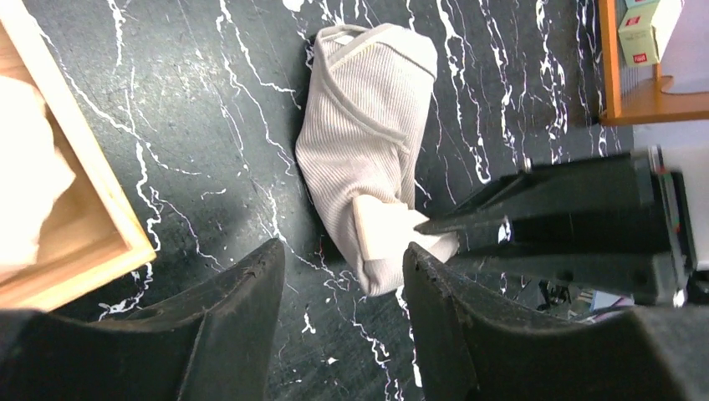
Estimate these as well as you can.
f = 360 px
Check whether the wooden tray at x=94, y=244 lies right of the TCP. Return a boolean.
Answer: False
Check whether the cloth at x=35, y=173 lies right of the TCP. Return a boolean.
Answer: False
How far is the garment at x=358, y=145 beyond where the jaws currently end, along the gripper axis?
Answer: About 0.082 meters
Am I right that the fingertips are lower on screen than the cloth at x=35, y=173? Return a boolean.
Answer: True
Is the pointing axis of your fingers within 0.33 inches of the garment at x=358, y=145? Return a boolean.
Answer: False
